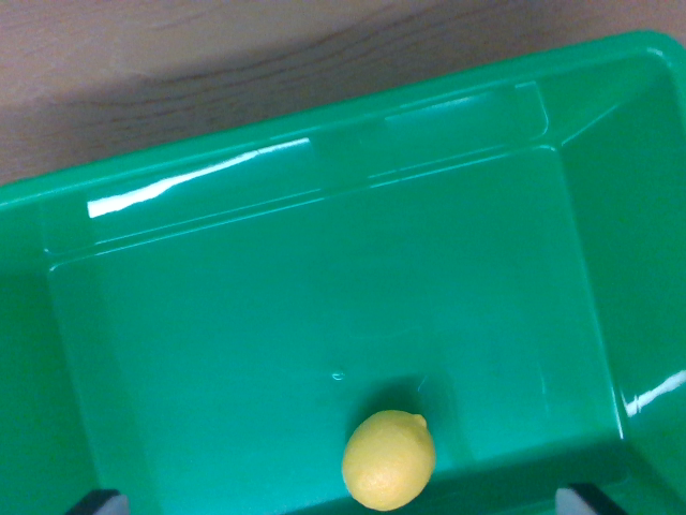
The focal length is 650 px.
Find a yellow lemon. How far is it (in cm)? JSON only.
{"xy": [389, 459], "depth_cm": 38.4}
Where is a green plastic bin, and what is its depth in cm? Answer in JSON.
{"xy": [321, 162], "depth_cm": 35.5}
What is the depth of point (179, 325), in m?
0.43
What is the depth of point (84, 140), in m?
0.44
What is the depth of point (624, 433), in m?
0.43
